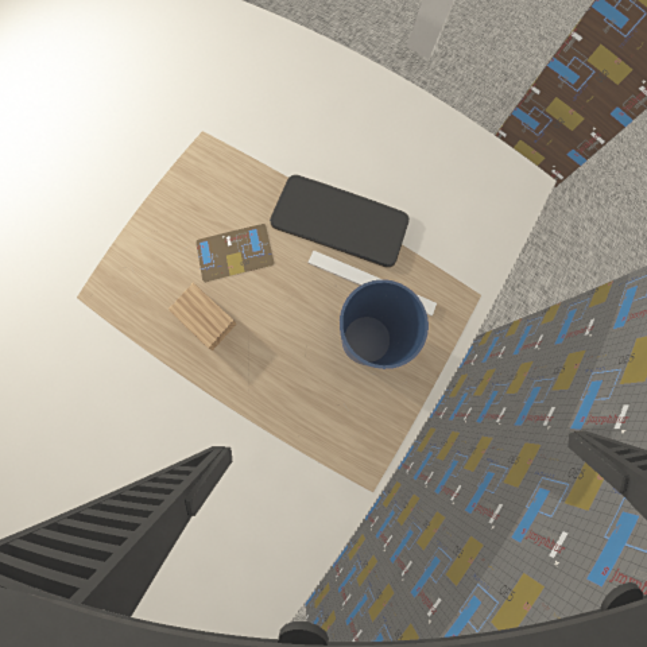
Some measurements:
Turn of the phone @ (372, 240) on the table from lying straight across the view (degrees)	19
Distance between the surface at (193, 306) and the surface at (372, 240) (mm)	218
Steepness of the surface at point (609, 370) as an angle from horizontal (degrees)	90
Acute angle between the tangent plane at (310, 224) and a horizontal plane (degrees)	0
